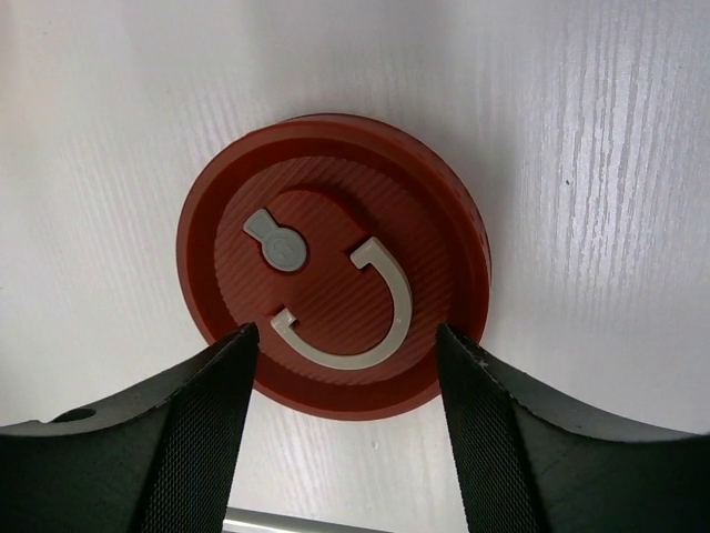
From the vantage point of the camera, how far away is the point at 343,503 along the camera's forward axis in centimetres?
22.0

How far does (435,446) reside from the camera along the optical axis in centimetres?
19.0

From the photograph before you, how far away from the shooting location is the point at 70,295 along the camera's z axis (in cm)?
21.1

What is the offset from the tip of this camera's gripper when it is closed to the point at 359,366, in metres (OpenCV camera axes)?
(0.006, 0.017, 0.018)

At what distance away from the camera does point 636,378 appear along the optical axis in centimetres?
15.4

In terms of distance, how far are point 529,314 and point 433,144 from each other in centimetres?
6.9

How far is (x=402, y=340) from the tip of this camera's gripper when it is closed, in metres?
0.022

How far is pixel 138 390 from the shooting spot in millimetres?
88

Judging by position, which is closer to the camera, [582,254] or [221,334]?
[582,254]

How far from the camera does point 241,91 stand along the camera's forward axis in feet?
0.492

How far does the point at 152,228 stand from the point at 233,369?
0.312 feet

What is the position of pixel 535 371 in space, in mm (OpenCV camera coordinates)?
(68, 38, 163)

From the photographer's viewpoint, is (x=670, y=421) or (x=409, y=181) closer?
(x=409, y=181)

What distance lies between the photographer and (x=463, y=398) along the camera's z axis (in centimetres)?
11.2

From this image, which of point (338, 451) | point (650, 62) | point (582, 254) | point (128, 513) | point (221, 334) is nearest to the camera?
point (128, 513)

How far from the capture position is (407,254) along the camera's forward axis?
0.477 ft

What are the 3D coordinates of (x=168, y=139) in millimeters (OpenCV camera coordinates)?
(-71, -50, 164)

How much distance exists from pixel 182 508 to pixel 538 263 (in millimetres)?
125

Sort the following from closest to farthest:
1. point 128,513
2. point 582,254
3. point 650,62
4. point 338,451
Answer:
1. point 128,513
2. point 650,62
3. point 582,254
4. point 338,451

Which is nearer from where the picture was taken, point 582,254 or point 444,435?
point 582,254

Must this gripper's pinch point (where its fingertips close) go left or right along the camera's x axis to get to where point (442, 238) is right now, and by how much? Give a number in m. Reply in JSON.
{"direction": "right", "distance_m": 0.032}

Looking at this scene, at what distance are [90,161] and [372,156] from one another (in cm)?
12.2

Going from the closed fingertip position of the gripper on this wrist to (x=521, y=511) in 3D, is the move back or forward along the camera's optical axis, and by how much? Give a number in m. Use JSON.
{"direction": "back", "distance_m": 0.075}

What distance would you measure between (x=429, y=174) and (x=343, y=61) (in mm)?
46

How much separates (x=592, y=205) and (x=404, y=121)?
65 millimetres

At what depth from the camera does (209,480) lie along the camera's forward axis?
9.7cm

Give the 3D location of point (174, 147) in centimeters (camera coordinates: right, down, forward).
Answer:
(-6.9, -4.7, 16.5)
